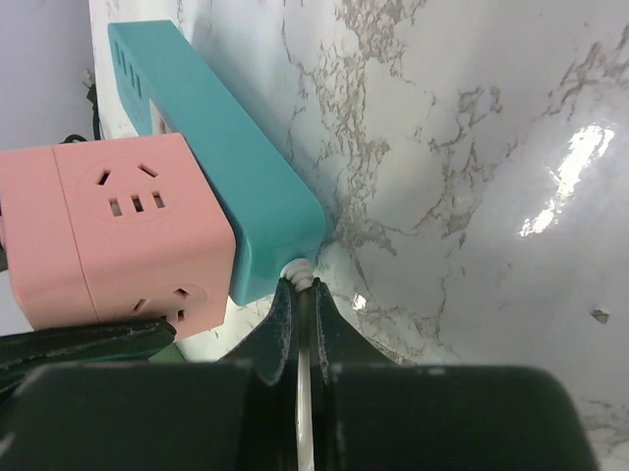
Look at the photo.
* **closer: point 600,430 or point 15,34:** point 600,430
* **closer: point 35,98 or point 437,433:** point 437,433
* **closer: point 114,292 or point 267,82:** point 114,292
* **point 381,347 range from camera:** 0.144 m
